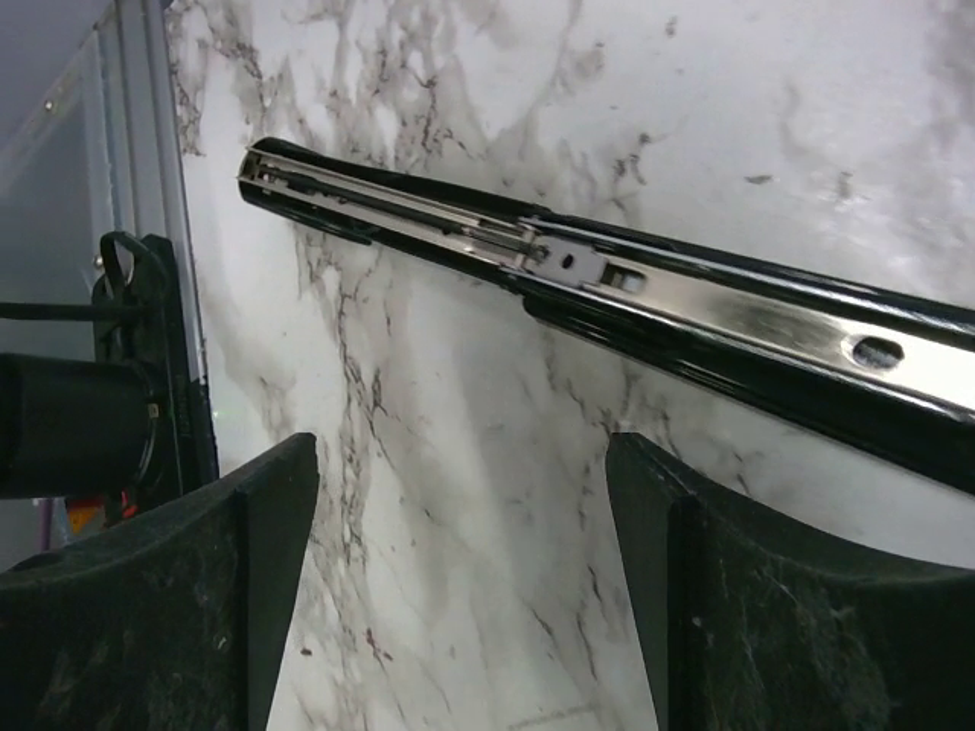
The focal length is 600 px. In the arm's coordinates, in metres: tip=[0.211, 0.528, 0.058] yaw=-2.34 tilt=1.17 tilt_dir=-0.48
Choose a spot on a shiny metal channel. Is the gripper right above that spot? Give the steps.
Shiny metal channel: at (610, 288)
Going straight down, the gripper lands at: (535, 449)
Offset right in the picture ≈ 0.037 m
Offset up in the picture ≈ 0.035 m
Picture right, in the arm's axes = (cos(yaw), sin(yaw)) = (cos(-2.34), sin(-2.34)) = (-0.696, -0.718)
Picture up, in the arm's axes = (-sin(yaw), cos(yaw)) = (0.718, -0.696)
Move = offset right × picture right + offset up × picture up = 0.037 × (-0.696, -0.718) + 0.035 × (0.718, -0.696) = (-0.001, -0.051) m
New position = tip + move = (0.211, 0.528) + (-0.001, -0.051) = (0.210, 0.477) m
Distance to move = √((-0.001)² + (-0.051)²) = 0.051 m
Lined up (within 0.02 m)? 0.051 ≥ 0.02, so no
